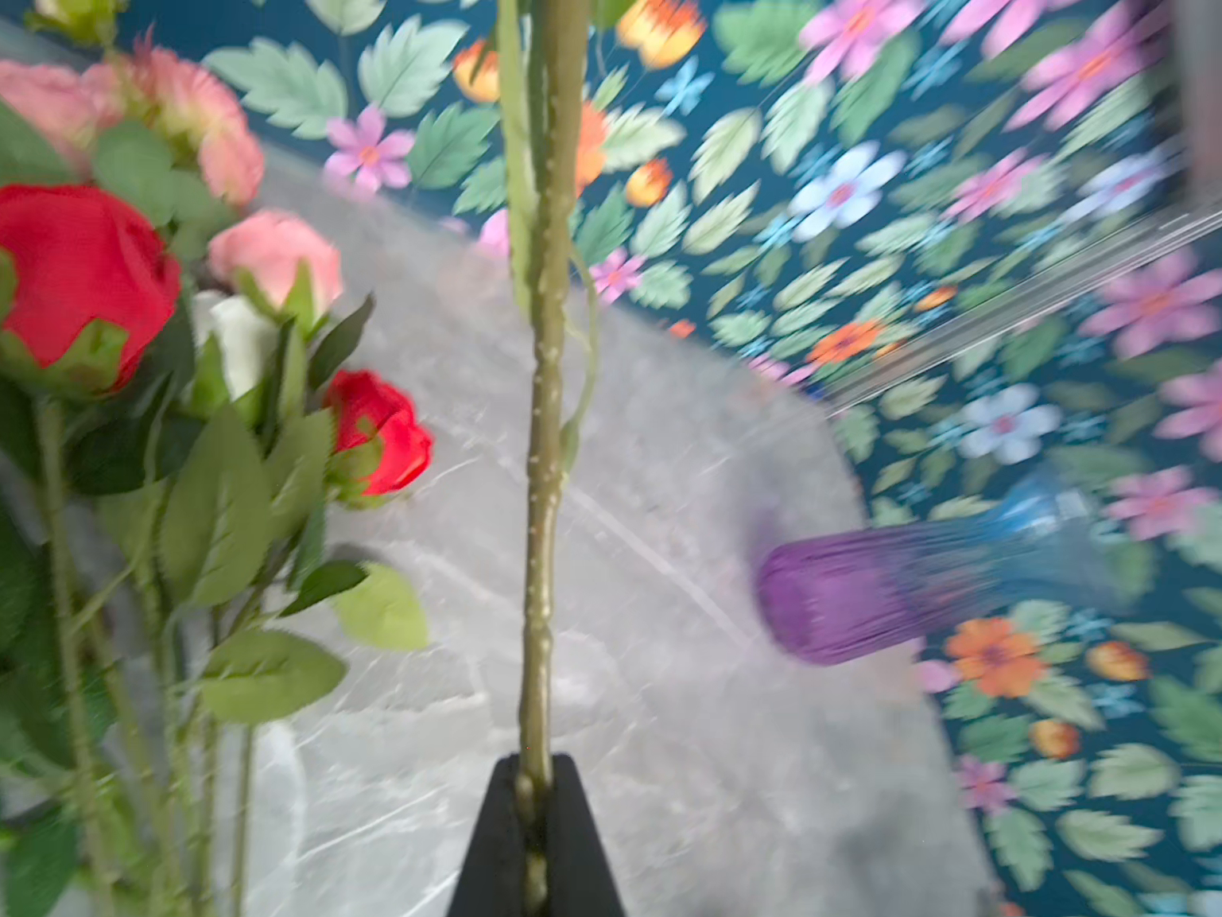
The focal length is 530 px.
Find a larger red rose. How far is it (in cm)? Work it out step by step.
Pixel: (95, 270)
Opposite edges: (38, 367), (90, 186)
Size in pixels = √((90 − 38)² + (367 − 186)²) = 188 px
Actual size ≈ 5.4 cm
Depth = focal length × actual size / size in pixels = 530 × 5.4 / 188 = 15.2 cm
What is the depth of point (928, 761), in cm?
59.3
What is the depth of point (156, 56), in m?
0.239
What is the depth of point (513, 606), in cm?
32.4
